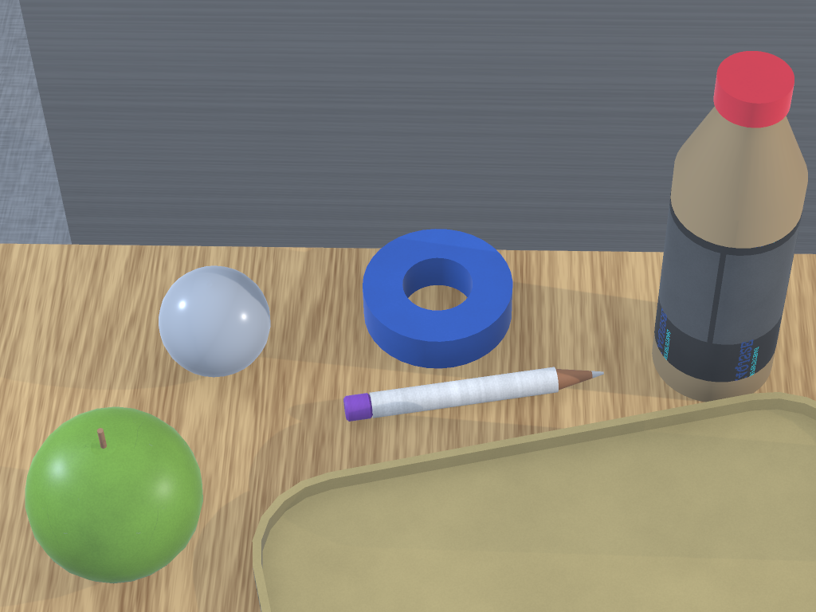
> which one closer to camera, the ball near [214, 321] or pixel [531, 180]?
ball near [214, 321]
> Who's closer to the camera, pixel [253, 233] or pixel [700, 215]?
pixel [700, 215]
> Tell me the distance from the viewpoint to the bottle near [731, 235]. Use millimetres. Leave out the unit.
797
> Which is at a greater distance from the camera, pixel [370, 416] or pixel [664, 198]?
pixel [664, 198]
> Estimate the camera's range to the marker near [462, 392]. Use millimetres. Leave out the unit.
873
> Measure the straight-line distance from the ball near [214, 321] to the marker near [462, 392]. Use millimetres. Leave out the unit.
113
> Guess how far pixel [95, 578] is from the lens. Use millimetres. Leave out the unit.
797
